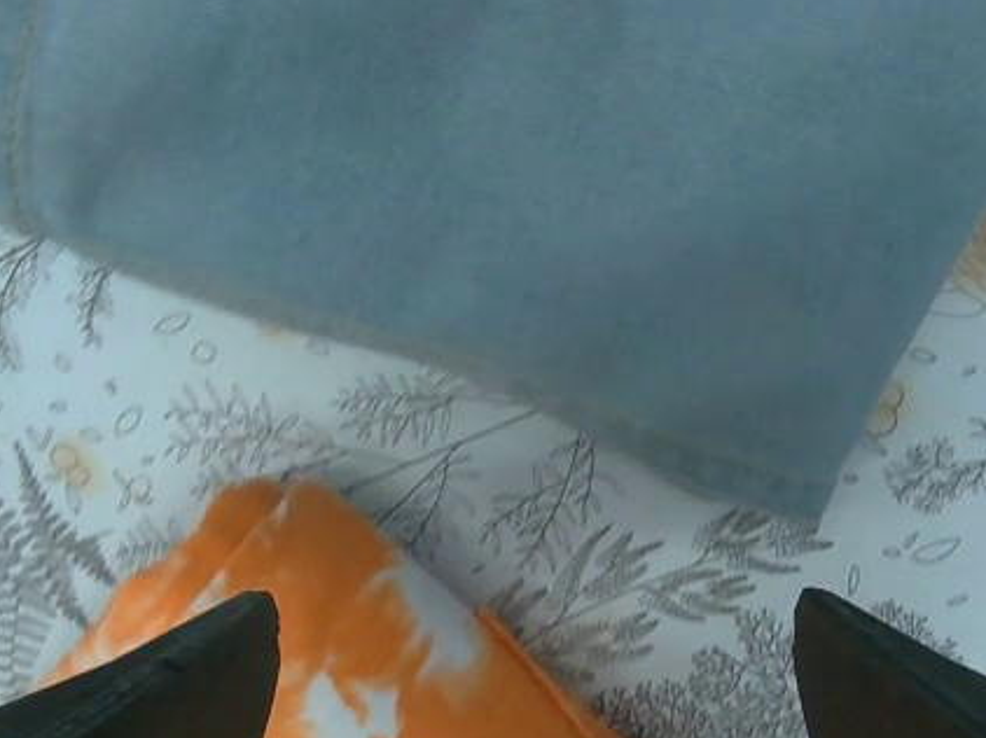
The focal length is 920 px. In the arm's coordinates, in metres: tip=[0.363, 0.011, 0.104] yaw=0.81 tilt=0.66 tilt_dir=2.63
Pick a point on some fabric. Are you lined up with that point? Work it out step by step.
Fabric: pixel (575, 169)
Where the gripper would land if it went straight down: (605, 490)
Offset right in the picture: about -0.002 m
Offset up in the picture: about 0.074 m
Picture right, in the arm's axes = (cos(yaw), sin(yaw)) = (cos(0.81), sin(0.81)) = (0.689, 0.724)
Picture up, in the arm's axes = (-sin(yaw), cos(yaw)) = (-0.724, 0.689)
Move = offset right * picture right + offset up * picture up = -0.002 * (0.689, 0.724) + 0.074 * (-0.724, 0.689) = (-0.055, 0.050) m
New position = tip + move = (0.363, 0.011) + (-0.055, 0.050) = (0.308, 0.061) m
Distance to move = sqrt((-0.055)^2 + 0.050^2) = 0.074 m
Lined up (within 0.02 m)? 0.074 >= 0.02, so no
